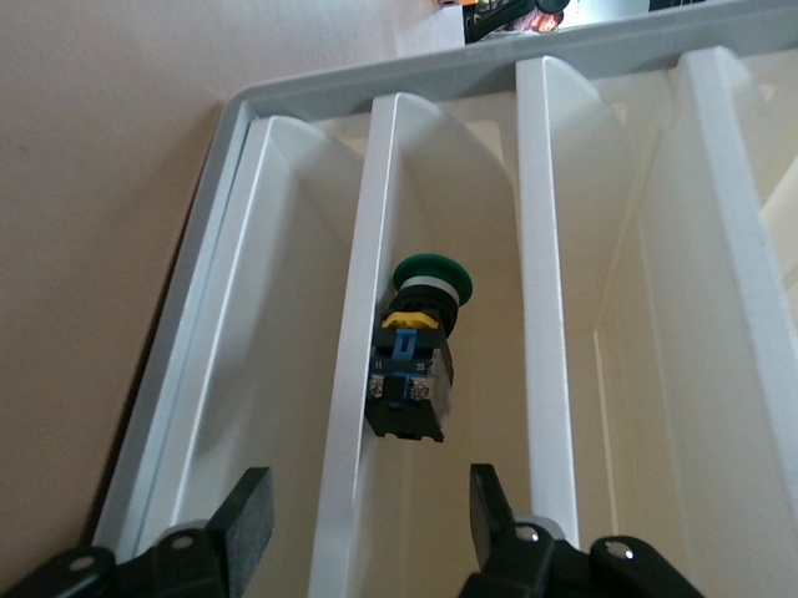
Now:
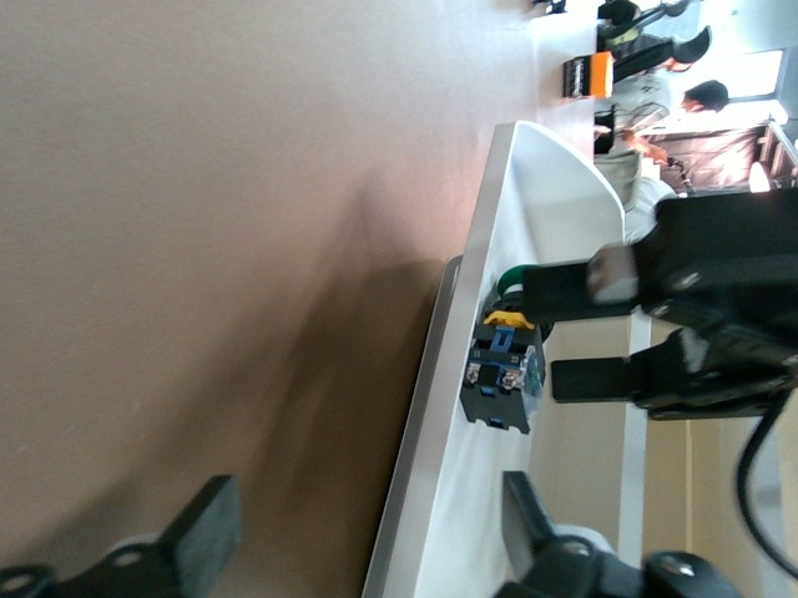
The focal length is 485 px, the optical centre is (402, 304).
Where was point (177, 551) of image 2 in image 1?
on the gripper
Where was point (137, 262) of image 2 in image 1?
out of view
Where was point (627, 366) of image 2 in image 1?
moved
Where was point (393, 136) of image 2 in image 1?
out of view
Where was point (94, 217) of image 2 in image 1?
out of view
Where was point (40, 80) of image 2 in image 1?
out of view
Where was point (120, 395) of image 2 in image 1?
out of view
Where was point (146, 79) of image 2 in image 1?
out of view
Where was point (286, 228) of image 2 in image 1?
out of view
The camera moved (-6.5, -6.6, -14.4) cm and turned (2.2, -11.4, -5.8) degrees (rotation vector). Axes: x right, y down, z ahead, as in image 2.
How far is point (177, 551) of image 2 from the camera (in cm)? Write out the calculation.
Match in image 1: it moves with the camera, so can't triangulate
Depth ≈ 11.4 cm
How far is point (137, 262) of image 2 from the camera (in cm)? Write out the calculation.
Match in image 1: out of view, so can't triangulate
Depth ≈ 15.8 cm
